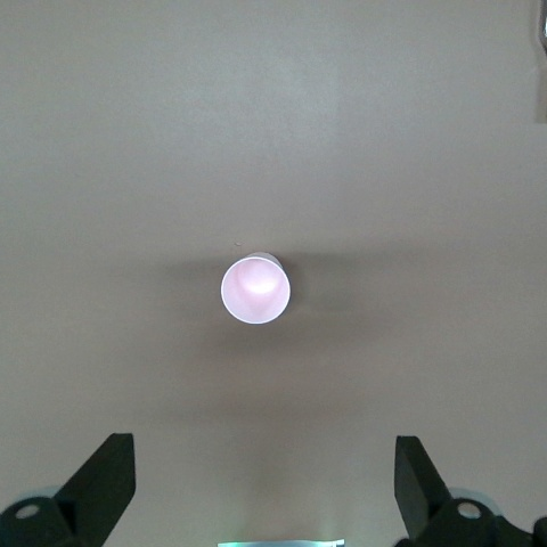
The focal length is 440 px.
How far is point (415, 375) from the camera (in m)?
0.61
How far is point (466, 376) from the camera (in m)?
0.61
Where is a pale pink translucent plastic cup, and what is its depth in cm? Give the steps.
Pixel: (254, 285)
Edge pixels: (225, 305), (285, 274)
Size in the image = sqrt((285 - 225)^2 + (305 - 274)^2) = 68 px
Real size ≈ 8.3 cm
Depth = focal length * real size / size in the image = 440 * 8.3 / 68 = 53.7 cm
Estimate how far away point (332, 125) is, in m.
0.52
